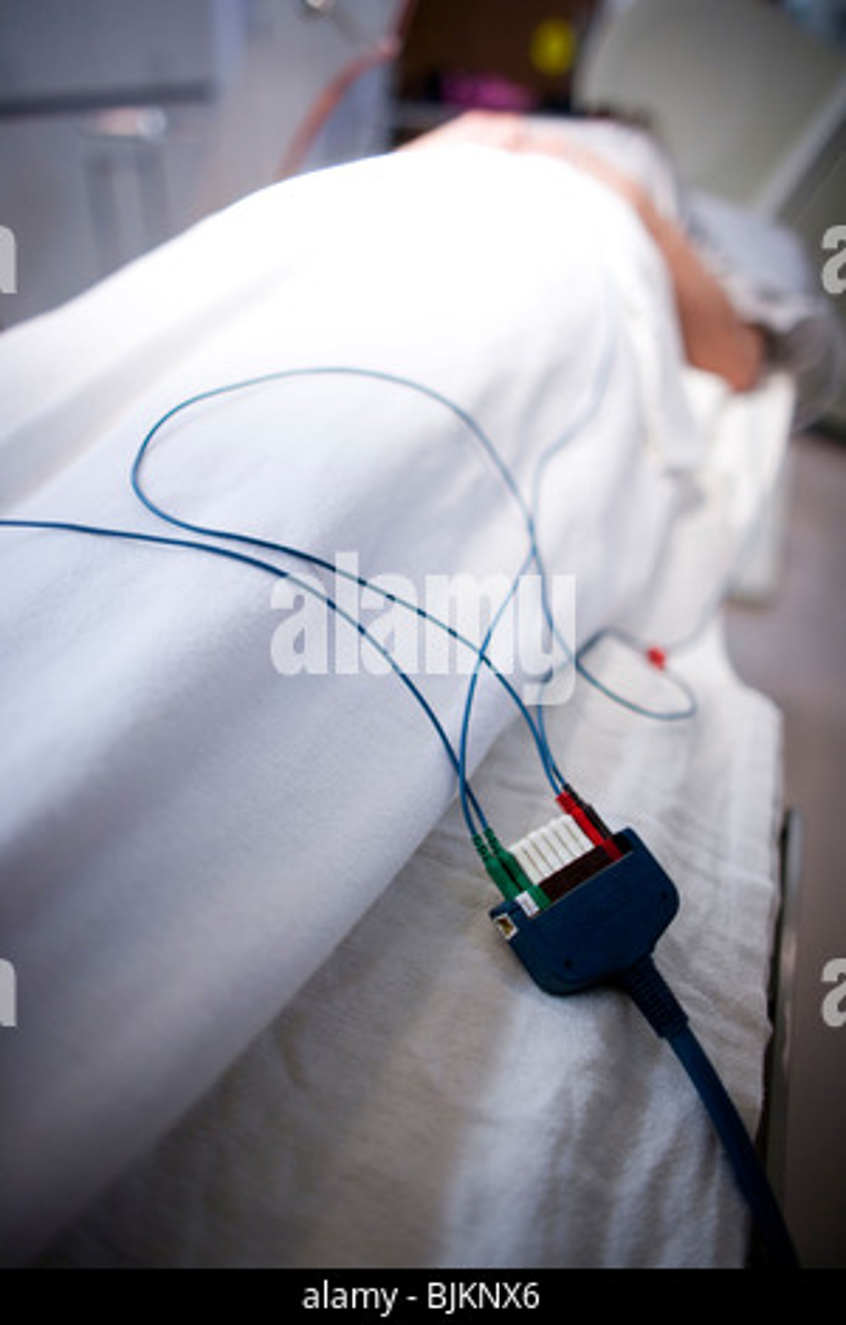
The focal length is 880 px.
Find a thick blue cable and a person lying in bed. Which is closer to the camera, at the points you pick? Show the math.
Thick blue cable: at (714, 1106), depth ≈ 34.5 cm
Person lying in bed: at (675, 246), depth ≈ 79.6 cm
Comparison: 34.5 < 79.6
Answer: thick blue cable
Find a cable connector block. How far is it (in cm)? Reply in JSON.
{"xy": [593, 920], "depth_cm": 35.7}
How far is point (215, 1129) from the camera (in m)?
0.326
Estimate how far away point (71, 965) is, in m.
0.299
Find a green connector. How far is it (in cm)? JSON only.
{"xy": [506, 869], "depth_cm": 37.3}
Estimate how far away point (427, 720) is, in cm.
40.5
